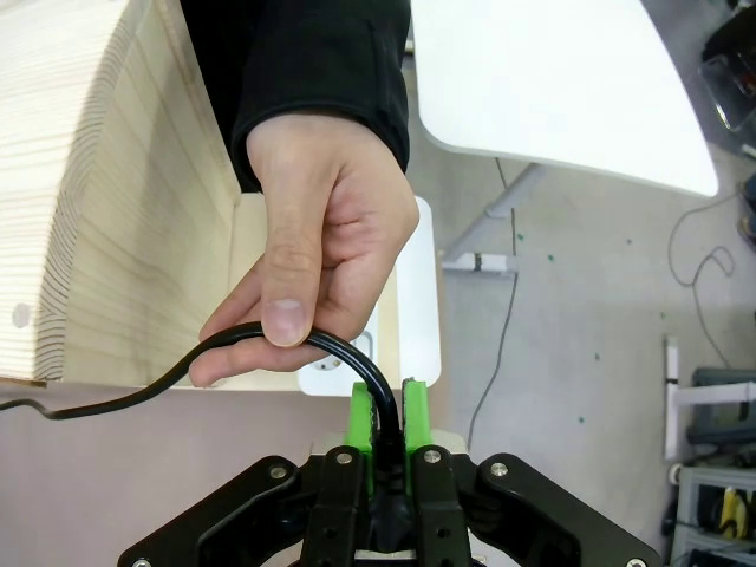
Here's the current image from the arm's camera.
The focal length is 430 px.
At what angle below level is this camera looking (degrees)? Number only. 75
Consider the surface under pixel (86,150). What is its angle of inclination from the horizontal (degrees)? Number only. 90
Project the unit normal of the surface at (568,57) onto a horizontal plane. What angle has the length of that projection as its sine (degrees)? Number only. 0
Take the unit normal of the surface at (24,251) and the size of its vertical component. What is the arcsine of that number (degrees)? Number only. 89
